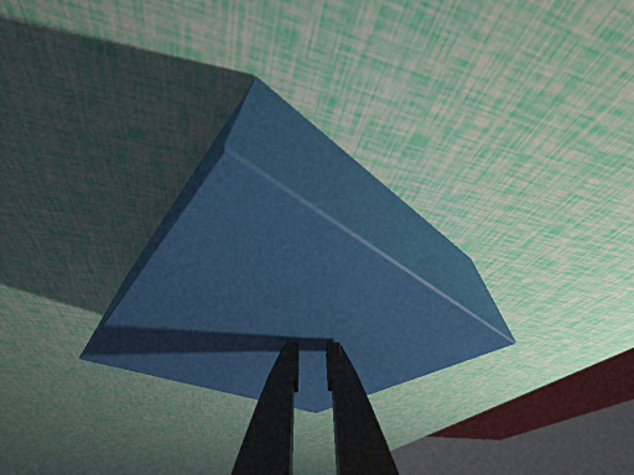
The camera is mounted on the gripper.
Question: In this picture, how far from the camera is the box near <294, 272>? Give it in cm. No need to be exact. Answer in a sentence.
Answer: The camera sees the box near <294, 272> at a depth of 9cm.

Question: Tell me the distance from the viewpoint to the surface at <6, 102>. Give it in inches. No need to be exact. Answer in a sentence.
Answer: The surface at <6, 102> has a depth from the camera of 4in.

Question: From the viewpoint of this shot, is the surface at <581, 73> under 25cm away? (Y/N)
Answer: Y

